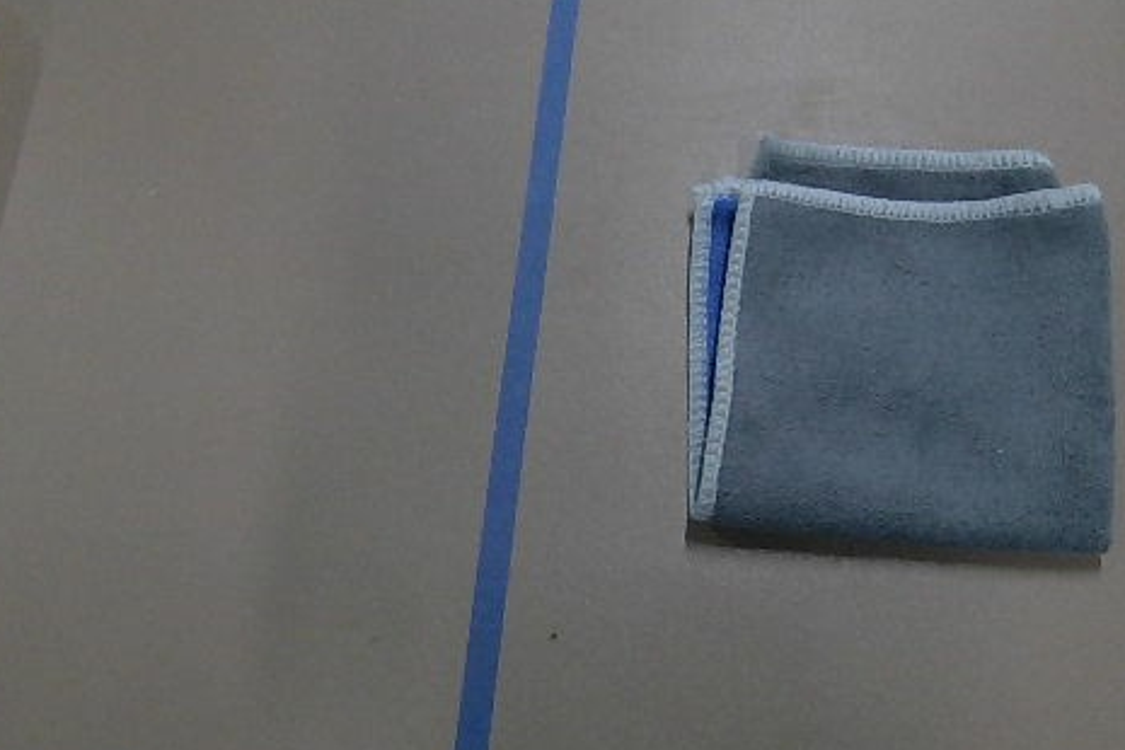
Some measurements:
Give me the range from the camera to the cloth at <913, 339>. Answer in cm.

approx. 34.8 centimetres

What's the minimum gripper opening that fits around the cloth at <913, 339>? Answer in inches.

approx. 5.0 inches

